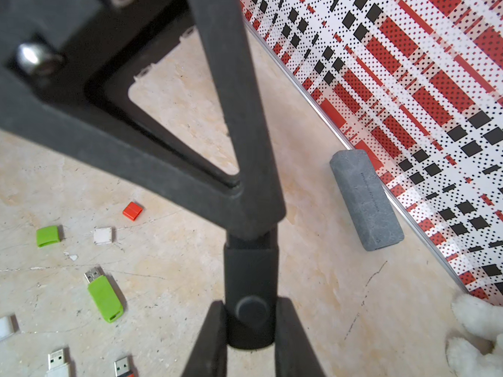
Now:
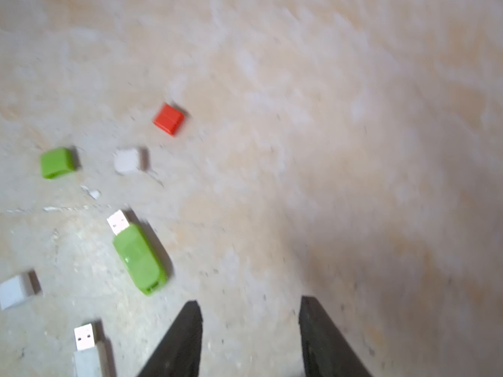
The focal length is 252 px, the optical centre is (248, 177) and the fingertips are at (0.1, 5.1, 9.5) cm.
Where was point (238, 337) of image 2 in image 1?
[168, 347]
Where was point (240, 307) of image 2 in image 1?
[170, 326]
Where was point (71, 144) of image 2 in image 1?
[59, 224]
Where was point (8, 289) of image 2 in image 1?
out of view
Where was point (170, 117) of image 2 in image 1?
[134, 210]
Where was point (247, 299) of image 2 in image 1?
[175, 321]
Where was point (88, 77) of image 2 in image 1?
[77, 181]
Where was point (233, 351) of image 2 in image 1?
[164, 357]
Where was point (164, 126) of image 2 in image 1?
[130, 215]
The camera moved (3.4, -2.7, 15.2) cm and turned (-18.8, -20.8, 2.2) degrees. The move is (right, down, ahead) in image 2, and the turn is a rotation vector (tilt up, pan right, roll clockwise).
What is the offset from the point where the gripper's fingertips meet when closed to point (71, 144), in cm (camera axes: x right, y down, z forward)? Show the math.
Same point in image 1: (59, 224)
Lens distortion: small
With the camera's turn undone = (59, 224) rotated by (18.8, 20.8, -2.2) degrees = (177, 143)
Shift in x = 177 - 71 = 106 px
Pixels from centre = 177 - 248 = -71 px
Depth = (focal length · move right - pixels from centre · move ahead) / shift = (252 · 3.4 - (-71) · 15.2) / 106 = (856.8 - (-1079.2)) / 106 = 1936 / 106 = 18.3 cm
Right of the camera = (x - centre x) · depth / focal length = (71 - 248) · 18.3 / 252 = -12.9 cm
Down from the camera = (y - centre y) · depth / focal length = (144 - 177) · 18.3 / 252 = -2.4 cm
Offset = (right, down, depth) - fingertips = (-12.9, -2.4, 18.3) - (0.1, 5.1, 9.5) = (-13.0, -7.5, 8.8) cm
Between the fingers? no
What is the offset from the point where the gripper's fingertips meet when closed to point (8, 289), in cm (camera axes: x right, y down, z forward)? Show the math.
Same point in image 1: out of view, so can't triangulate
Depth by eye ≈ 16.5 cm
Right of the camera ≈ -15.9 cm
Down from the camera ≈ 6.8 cm
Offset = (right, down, depth) - fingertips = (-15.9, 6.8, 16.5) - (0.1, 5.1, 9.5) = (-16.0, 1.7, 7.0) cm
Between the fingers? no
